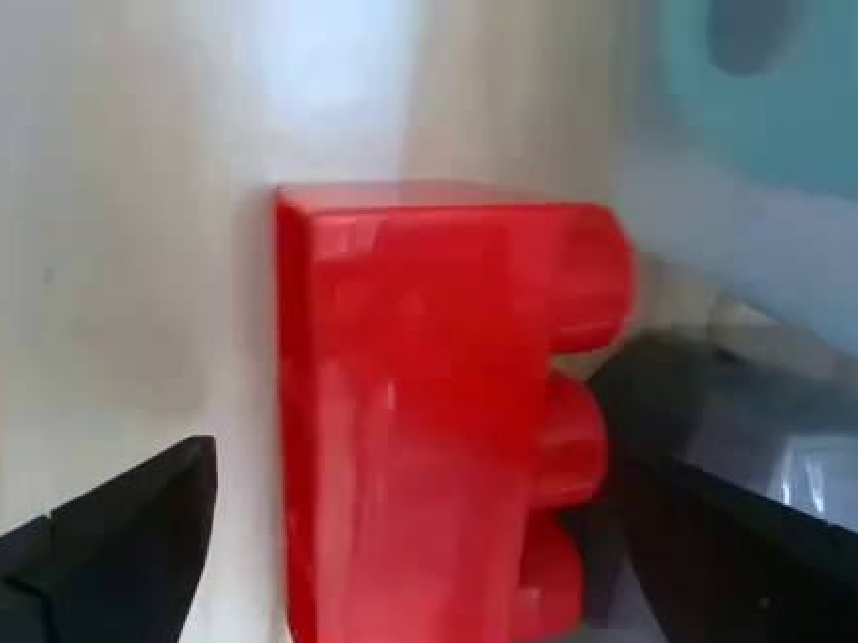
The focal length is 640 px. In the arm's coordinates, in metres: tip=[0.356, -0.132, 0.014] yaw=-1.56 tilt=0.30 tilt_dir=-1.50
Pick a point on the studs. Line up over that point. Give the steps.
Studs: at (581, 472)
Where the gripper would land: (417, 465)
Error right in the image ≈ 0.025 m
Error up in the image ≈ 0.001 m
Image right, in the arm's axes = (cos(yaw), sin(yaw)) = (cos(-1.56), sin(-1.56)) = (0.011, -1.000)
Image up, in the arm's axes = (-sin(yaw), cos(yaw)) = (1.000, 0.011)
Move = error right × image right + error up × image up = 0.025 × (0.011, -1.000) + 0.001 × (1.000, 0.011) = (0.001, -0.025) m
Goal = tip + move = (0.356, -0.132) + (0.001, -0.025) = (0.357, -0.157) m
Distance to move = √(0.001² + (-0.025)²) = 0.025 m
Lined up already (within 0.02 m)? 0.025 ≥ 0.02, so no
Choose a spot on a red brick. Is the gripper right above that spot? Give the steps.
Red brick: at (414, 433)
Where the gripper would land: (417, 465)
Error right in the image ≈ -0.007 m
Error up in the image ≈ 0.013 m
Image right, in the arm's axes = (cos(yaw), sin(yaw)) = (cos(-1.56), sin(-1.56)) = (0.011, -1.000)
Image up, in the arm's axes = (-sin(yaw), cos(yaw)) = (1.000, 0.011)
Move = error right × image right + error up × image up = -0.007 × (0.011, -1.000) + 0.013 × (1.000, 0.011) = (0.013, 0.007) m
Goal = tip + move = (0.356, -0.132) + (0.013, 0.007) = (0.369, -0.125) m
Distance to move = √(0.013² + 0.007²) = 0.015 m
Lined up (within 0.02 m)? 0.015 < 0.02, so yes
